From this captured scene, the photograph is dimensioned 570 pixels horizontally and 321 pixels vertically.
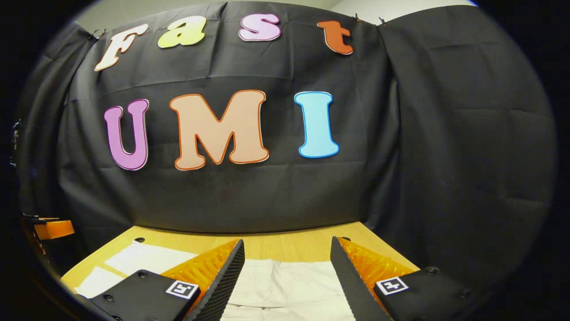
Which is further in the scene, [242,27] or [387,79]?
[387,79]

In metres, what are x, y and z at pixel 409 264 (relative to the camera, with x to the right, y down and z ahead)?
(0.403, 0.377, 0.394)

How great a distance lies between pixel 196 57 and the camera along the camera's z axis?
0.586 m

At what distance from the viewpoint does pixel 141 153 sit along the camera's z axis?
0.583 m

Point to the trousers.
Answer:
(285,310)

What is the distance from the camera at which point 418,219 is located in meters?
0.664

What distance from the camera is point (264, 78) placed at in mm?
656

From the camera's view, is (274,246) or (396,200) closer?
(274,246)

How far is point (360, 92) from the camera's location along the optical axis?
0.737 m

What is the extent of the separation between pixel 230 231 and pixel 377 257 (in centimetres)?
71.9

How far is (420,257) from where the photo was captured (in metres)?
0.600

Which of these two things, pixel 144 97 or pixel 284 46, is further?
pixel 284 46

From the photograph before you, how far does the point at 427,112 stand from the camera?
59.0cm

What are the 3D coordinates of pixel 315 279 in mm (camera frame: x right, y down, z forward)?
(88, 393, 426)

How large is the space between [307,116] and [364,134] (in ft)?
0.883

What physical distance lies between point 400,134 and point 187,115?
94.4 centimetres

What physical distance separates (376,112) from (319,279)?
77.4 cm

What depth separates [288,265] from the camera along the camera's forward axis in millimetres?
507
